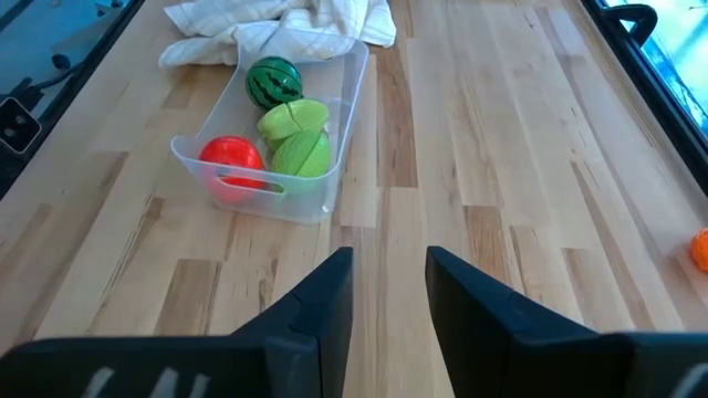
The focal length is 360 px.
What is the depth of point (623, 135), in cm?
43.7
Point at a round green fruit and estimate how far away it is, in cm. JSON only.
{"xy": [273, 81], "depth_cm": 37.8}
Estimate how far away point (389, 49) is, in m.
0.509
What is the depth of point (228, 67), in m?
0.465
